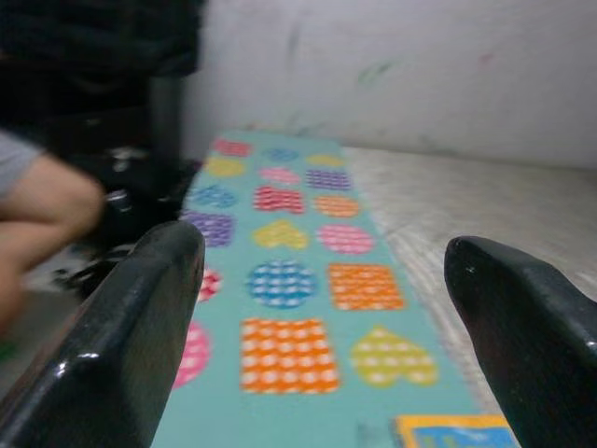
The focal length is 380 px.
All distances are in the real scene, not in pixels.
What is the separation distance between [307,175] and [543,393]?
42.47 inches

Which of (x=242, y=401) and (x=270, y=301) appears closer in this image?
(x=242, y=401)

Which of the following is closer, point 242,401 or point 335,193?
point 242,401

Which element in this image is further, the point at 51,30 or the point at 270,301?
the point at 51,30

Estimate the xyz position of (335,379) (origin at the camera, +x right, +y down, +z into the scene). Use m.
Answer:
(0.044, 0.210, 0.510)

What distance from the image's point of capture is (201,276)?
0.327 ft

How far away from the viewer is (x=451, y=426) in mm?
460

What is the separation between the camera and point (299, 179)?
3.564ft

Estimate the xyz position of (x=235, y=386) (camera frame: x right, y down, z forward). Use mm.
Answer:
(-85, 208, 481)

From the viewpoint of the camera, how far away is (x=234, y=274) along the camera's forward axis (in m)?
0.682

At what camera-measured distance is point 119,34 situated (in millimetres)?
907

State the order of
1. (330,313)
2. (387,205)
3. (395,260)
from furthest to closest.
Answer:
1. (387,205)
2. (395,260)
3. (330,313)

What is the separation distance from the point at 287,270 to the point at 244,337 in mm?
186

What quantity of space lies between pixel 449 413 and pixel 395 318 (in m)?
0.176

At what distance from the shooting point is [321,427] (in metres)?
0.444

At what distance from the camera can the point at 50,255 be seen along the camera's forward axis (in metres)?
0.793

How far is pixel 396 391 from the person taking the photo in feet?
1.654

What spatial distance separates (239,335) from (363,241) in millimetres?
387

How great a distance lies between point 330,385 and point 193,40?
3.072 ft

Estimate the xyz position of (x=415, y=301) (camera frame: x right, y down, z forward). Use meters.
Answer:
(0.202, 0.142, 0.682)

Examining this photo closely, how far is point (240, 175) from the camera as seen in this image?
1.049 metres

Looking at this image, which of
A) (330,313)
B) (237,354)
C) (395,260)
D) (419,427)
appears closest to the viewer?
(419,427)

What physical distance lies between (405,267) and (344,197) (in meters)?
0.316
